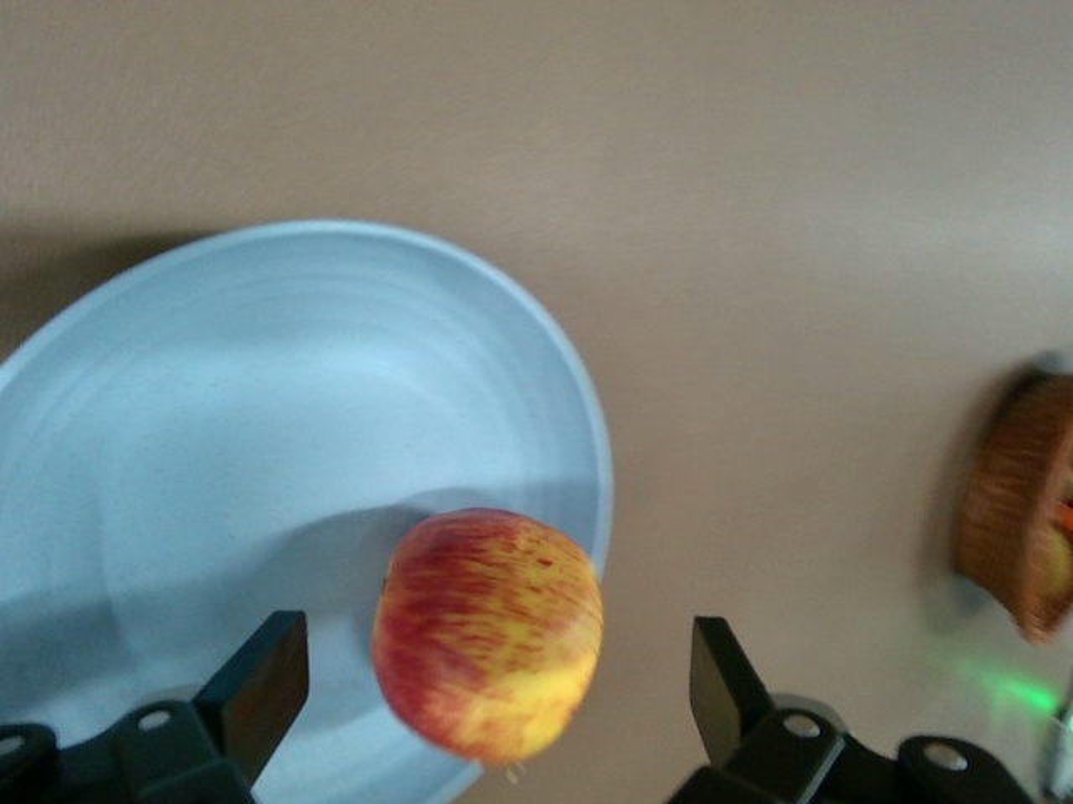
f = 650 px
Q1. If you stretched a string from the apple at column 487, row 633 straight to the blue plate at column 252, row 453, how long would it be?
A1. 3.4 in

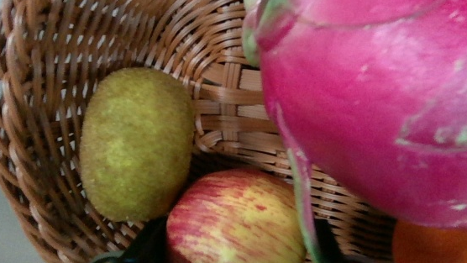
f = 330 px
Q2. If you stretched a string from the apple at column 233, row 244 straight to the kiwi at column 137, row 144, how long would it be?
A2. 2.0 in

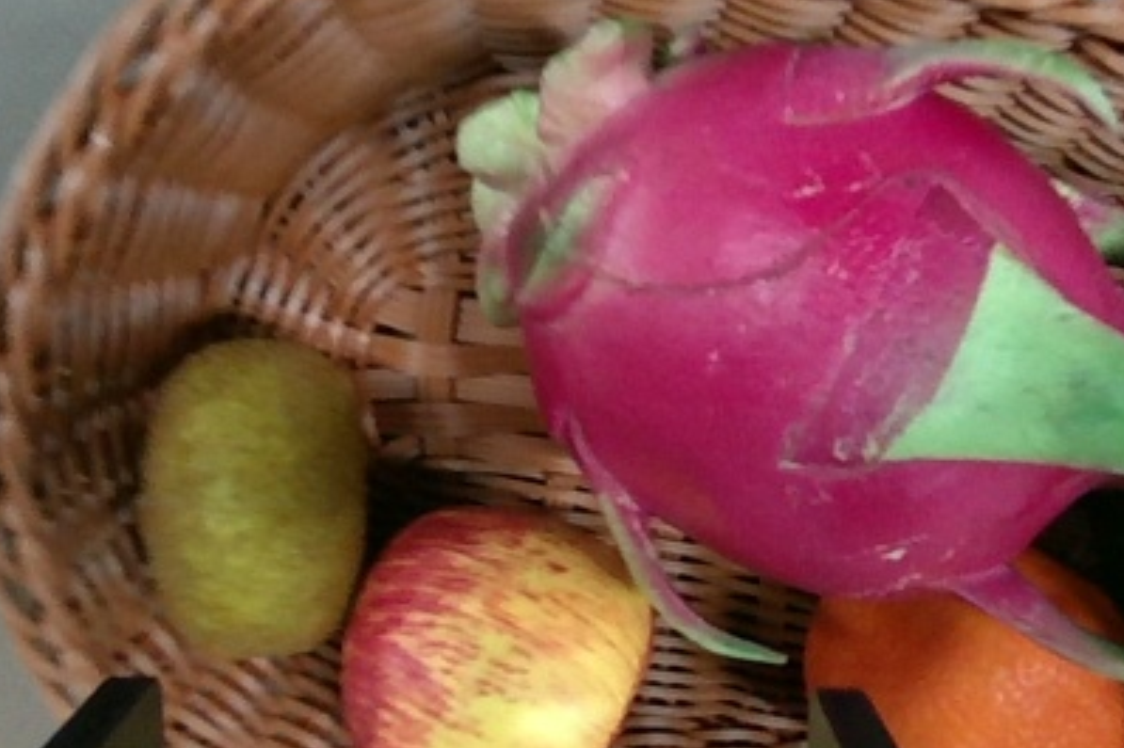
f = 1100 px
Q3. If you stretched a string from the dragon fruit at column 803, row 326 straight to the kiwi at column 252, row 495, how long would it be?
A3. 4.3 in

